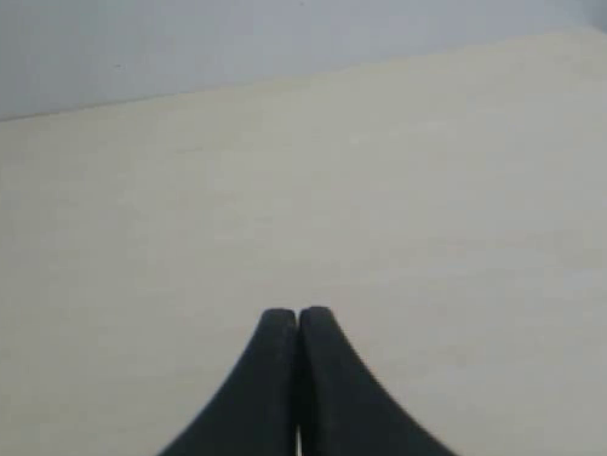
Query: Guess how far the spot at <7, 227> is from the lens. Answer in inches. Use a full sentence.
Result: The spot at <7, 227> lies at roughly 19.1 in from the camera.
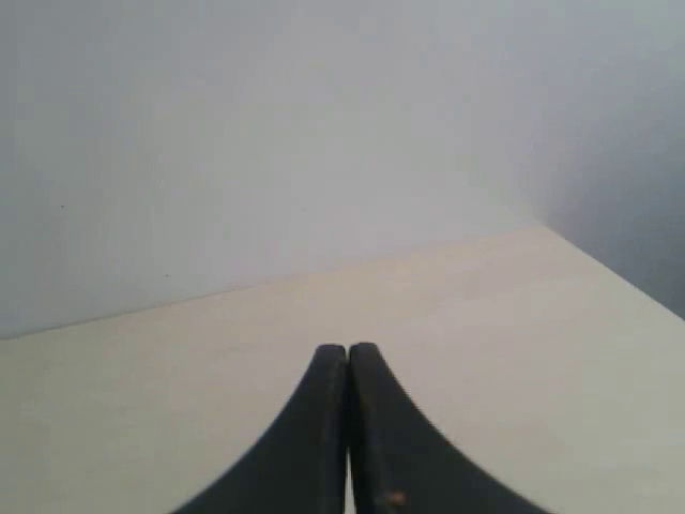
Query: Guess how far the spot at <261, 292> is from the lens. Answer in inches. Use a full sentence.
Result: The spot at <261, 292> lies at roughly 28.2 in from the camera.
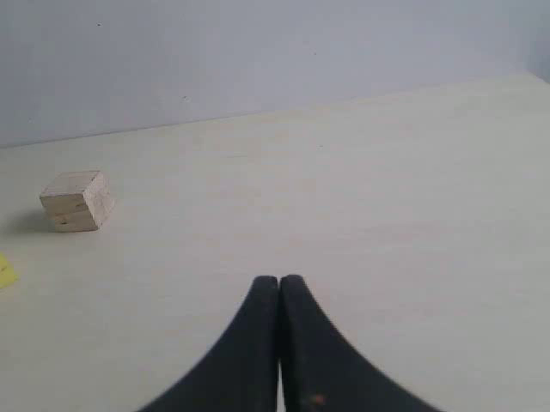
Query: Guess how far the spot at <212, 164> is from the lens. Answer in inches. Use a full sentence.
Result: The spot at <212, 164> lies at roughly 22.2 in from the camera.
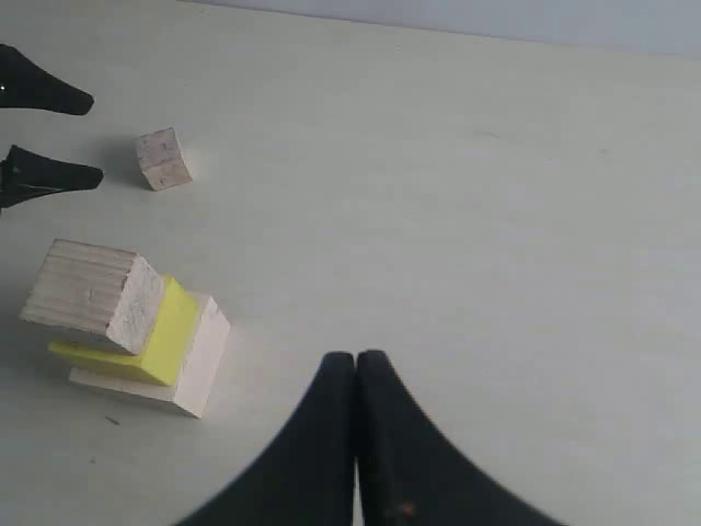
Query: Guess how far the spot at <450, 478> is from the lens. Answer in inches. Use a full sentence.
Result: The spot at <450, 478> lies at roughly 2.8 in from the camera.
